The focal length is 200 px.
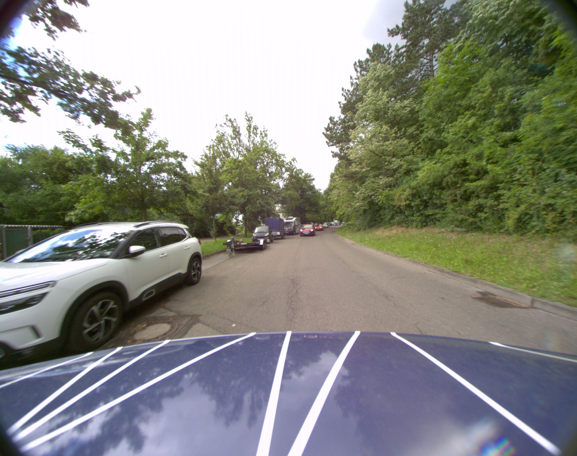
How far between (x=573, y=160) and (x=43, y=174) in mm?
27167

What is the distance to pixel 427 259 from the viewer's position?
6.61 metres

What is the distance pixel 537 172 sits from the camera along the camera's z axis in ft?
19.3

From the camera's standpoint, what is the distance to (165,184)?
28.4 ft

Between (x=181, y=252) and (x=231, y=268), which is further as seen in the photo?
(x=231, y=268)

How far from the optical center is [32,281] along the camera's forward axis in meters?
2.42

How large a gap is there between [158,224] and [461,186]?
78.7ft

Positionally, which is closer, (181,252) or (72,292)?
(72,292)

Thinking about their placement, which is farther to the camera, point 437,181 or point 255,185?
point 255,185

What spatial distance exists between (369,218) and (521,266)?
51.5 feet

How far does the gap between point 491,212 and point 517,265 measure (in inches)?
134

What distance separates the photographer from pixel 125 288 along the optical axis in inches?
124

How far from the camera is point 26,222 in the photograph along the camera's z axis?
1443 cm

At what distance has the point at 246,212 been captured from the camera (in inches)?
995

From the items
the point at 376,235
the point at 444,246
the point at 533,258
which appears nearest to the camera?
the point at 533,258

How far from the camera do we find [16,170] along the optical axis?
16.5 meters

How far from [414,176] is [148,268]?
43.8ft

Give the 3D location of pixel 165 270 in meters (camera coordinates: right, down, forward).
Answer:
(-2.53, 0.83, 4.14)

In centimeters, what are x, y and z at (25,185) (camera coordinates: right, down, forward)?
(-1944, -329, 1490)

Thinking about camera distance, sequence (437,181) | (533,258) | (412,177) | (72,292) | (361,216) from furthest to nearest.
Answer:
(361,216) > (412,177) > (437,181) > (533,258) > (72,292)

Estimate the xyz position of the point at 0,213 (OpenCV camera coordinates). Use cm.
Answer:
(-2270, -131, 1591)

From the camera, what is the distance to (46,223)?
16.0m

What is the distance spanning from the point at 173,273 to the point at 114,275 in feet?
4.87
